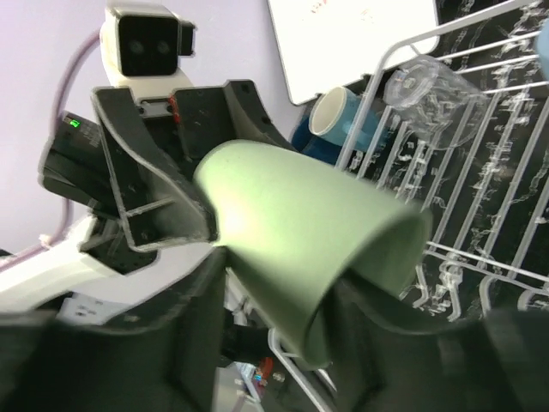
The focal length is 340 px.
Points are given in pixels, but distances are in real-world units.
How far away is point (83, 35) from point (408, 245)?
2.539 feet

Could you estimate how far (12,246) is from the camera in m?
0.693

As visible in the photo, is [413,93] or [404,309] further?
[413,93]

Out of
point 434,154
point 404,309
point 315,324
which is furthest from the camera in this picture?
point 434,154

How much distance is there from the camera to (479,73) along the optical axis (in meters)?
0.427

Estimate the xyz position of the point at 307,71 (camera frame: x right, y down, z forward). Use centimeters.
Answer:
(6.5, -30.3, 73.5)

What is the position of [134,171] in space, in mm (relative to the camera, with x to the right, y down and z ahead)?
(-87, -23, 203)

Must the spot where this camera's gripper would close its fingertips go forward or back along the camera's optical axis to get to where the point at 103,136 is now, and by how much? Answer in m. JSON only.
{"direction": "forward", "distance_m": 0.050}

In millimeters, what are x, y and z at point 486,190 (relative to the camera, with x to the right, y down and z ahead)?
(230, -21, 366)

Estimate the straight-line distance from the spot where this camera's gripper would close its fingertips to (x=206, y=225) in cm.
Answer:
3.3

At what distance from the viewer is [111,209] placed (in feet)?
0.992

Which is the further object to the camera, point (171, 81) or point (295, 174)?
point (171, 81)

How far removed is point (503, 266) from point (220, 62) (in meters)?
0.695

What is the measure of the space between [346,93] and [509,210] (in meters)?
0.267

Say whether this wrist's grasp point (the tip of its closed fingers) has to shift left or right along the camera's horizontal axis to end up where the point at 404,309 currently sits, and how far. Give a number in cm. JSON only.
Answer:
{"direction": "right", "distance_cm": 3.1}

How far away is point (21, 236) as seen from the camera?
695 millimetres

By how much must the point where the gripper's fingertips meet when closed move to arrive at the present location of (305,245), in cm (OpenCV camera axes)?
(1.2, -0.6, -2.8)

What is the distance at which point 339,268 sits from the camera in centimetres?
10.7

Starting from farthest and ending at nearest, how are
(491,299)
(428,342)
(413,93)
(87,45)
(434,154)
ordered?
1. (87,45)
2. (434,154)
3. (413,93)
4. (491,299)
5. (428,342)

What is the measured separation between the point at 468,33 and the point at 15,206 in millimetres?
866

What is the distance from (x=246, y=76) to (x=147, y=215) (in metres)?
0.683

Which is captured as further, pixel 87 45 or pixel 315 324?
pixel 87 45

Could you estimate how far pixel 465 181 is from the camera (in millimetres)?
393

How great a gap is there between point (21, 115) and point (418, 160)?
28.77 inches

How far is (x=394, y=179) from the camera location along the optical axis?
1.615 ft

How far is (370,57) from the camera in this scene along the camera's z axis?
1.874 ft

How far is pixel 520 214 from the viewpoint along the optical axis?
0.329 metres
